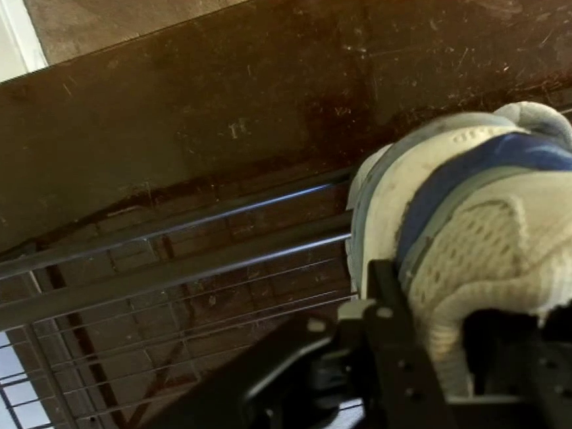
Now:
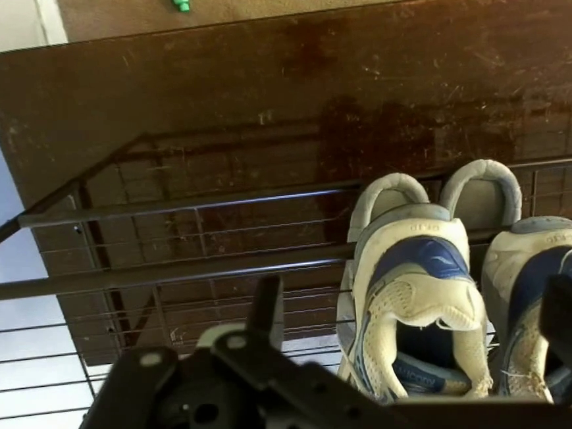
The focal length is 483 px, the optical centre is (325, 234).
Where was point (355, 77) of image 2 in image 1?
[336, 60]
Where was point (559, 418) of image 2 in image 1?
on the gripper
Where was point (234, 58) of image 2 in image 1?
[189, 65]
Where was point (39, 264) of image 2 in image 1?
hidden
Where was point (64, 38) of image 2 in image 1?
hidden
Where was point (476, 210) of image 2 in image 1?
hidden
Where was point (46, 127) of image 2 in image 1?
out of view
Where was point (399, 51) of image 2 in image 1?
[385, 19]
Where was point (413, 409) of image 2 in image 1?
on the gripper
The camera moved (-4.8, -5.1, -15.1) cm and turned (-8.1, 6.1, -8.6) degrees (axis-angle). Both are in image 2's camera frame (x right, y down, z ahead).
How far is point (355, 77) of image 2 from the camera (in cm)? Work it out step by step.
Match in image 1: (336, 60)
Lens distortion: small
Corrected for the turn = (336, 60) rotated by (8.1, -6.1, 8.6) degrees = (317, -22)
Disparity in y = -22 - 77 = -99 px
Pixels from centre = -22 - 234 = -256 px
Depth = (focal length * move down - pixels from centre * move ahead) / disparity = (483 * (-5.1) - (-256) * (-15.1)) / (-99) = (-2463.3 - 3865.6) / (-99) = -6328.9 / (-99) = 63.9 cm
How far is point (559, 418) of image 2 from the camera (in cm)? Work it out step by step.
Match in image 1: it moves with the camera, so can't triangulate
Depth ~ 9.3 cm
